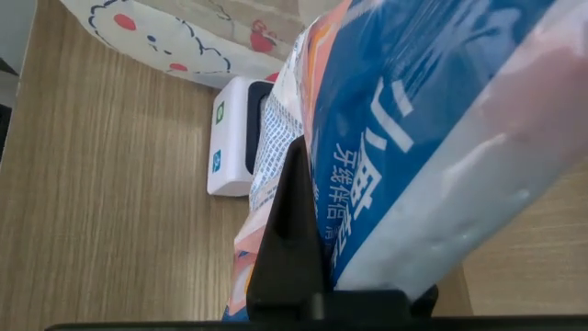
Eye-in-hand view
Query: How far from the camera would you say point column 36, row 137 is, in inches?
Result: Close to 7.9 in.
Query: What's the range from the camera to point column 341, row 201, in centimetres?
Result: Maybe 7.5 cm.
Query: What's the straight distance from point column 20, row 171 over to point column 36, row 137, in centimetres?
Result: The distance is about 2.5 cm.
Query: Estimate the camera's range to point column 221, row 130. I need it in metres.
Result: Approximately 0.257 m.
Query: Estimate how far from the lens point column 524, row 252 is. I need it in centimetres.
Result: Estimated at 31.8 cm.
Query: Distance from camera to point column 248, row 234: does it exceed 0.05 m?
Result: yes
